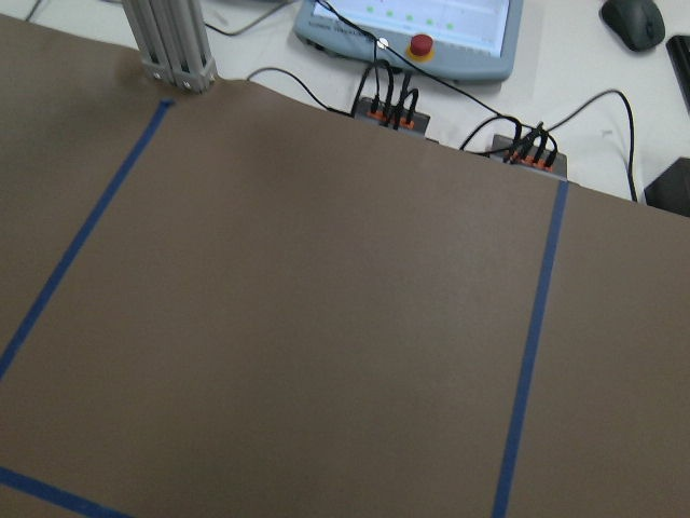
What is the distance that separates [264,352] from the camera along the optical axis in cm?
40.3

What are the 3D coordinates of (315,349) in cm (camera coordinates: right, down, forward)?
(-2.5, 7.5, 40.6)

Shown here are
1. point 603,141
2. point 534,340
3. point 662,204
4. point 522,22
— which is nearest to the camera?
point 534,340

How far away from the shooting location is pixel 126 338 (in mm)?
401

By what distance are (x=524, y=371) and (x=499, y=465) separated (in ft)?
0.254

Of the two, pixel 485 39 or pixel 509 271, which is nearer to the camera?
pixel 509 271

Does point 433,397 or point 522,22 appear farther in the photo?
point 522,22

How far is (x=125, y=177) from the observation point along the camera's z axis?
0.463 meters

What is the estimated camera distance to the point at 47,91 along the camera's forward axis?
0.498 meters

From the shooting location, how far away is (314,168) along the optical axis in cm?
48.0

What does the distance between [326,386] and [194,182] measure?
0.224 meters

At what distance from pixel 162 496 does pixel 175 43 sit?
38.2 cm

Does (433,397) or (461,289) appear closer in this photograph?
(433,397)

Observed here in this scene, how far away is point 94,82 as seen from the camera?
50.6 cm

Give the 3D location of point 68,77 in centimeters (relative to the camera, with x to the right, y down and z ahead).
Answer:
(-28.3, -18.4, 50.7)

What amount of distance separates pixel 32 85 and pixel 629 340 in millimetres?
613

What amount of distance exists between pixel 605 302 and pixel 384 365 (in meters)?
0.206

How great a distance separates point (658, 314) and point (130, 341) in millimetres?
449

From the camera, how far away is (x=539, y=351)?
41.7 centimetres

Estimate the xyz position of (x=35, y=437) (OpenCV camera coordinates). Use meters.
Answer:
(-0.230, 0.133, 0.367)

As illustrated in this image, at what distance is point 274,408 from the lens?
386 millimetres

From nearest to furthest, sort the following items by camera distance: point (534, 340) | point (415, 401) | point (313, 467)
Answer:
1. point (313, 467)
2. point (415, 401)
3. point (534, 340)

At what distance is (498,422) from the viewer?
1.282 feet
